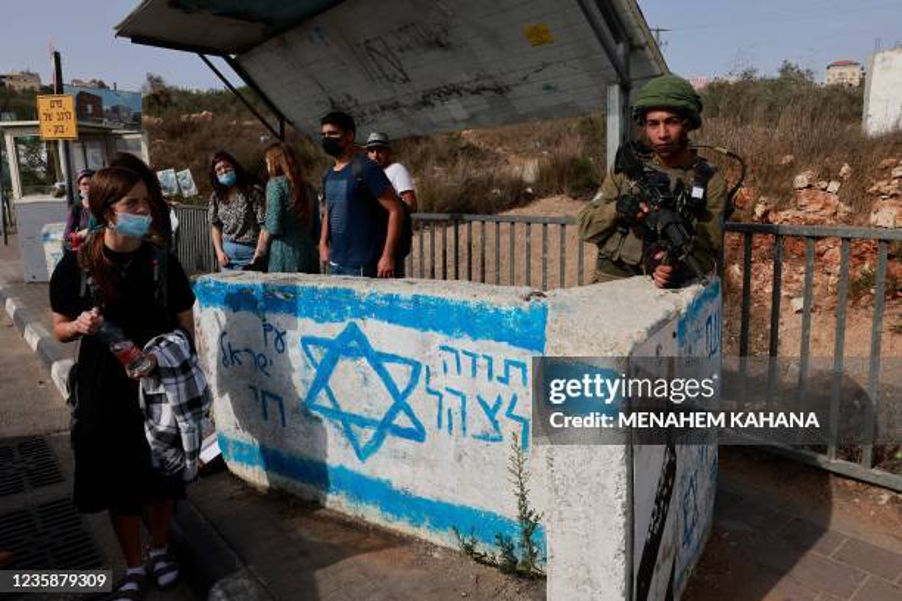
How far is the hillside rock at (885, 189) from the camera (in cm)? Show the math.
Opposite edges: (868, 191), (901, 187)
Real size ~ 33.5 cm
Size in pixels = sqrt((901 - 868)**2 + (191 - 187)**2) = 33 px
Focal length ~ 670 px
Depth = focal length * real size / size in pixels = 670 * 33.5 / 33 = 680.2 cm
